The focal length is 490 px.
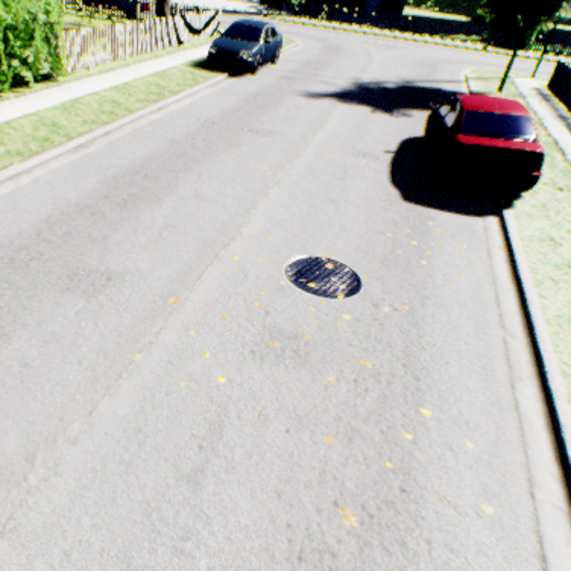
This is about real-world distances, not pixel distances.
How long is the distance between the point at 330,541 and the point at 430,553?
2.66 feet

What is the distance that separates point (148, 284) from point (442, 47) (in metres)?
35.0

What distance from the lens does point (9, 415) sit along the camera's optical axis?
13.9 ft

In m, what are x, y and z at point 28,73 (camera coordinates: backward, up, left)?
(-12.74, 5.98, 7.26)

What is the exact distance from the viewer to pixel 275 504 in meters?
4.14

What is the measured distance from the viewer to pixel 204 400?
16.1 feet

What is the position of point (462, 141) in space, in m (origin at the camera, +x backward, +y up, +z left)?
(-10.45, 2.90, -3.47)

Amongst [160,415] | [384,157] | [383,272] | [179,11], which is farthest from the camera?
[179,11]

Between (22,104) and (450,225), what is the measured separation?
10611 mm

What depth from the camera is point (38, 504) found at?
12.0 feet

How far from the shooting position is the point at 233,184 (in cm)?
968

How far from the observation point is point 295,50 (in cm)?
2573

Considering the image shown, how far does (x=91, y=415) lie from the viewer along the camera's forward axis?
4455 millimetres

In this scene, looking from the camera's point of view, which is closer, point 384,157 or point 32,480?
point 32,480

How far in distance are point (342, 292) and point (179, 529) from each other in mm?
4117

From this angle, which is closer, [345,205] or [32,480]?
[32,480]

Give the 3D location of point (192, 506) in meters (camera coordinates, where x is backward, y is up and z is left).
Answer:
(-3.95, -1.82, 0.79)

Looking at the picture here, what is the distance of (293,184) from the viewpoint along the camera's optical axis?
10174 mm

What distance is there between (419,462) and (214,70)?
17.1m

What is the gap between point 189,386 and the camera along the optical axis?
16.5 ft

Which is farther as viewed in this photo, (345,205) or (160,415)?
(345,205)

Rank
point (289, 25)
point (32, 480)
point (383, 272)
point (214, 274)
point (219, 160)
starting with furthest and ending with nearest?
1. point (289, 25)
2. point (219, 160)
3. point (383, 272)
4. point (214, 274)
5. point (32, 480)

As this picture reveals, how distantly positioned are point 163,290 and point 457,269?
15.7 ft
